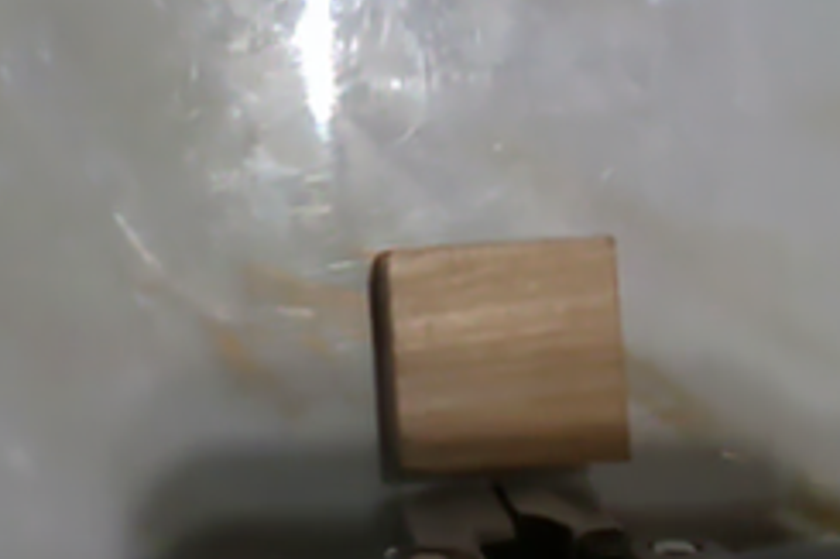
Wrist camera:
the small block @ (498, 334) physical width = 3.2 cm.
